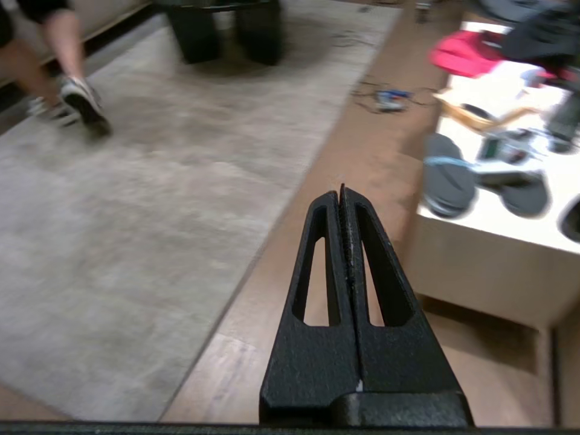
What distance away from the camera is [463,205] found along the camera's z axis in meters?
0.830

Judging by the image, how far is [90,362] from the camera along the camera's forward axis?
108.1cm

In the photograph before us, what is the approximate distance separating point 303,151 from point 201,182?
0.445 metres

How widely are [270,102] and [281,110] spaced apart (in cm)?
8.7

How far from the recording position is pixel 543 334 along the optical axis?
107.3cm

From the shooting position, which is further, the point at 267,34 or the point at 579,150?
the point at 267,34

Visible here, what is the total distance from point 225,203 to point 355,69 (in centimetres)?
119.0

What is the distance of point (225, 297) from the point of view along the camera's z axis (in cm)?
119.7

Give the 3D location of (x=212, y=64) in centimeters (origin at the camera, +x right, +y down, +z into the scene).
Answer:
(-44.3, -87.1, 222.6)

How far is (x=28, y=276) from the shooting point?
4.236 feet

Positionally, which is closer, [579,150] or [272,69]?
[579,150]

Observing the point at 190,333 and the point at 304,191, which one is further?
the point at 304,191

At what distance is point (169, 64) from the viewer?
223.8 centimetres

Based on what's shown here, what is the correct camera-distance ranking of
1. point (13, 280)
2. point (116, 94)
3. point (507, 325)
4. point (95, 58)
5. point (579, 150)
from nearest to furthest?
point (579, 150) → point (507, 325) → point (13, 280) → point (116, 94) → point (95, 58)

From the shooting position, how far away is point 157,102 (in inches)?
77.58

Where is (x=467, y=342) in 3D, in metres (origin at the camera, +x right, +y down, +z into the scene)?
(0.495, 0.349, 1.064)

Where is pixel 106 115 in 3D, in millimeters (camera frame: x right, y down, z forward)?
(-884, -494, 1907)

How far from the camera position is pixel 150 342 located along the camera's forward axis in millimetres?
1109

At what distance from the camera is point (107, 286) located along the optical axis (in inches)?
49.17

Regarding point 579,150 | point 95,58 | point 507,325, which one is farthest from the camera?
point 95,58

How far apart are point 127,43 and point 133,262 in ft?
5.695

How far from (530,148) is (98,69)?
2226mm

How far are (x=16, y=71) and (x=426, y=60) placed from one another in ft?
6.671
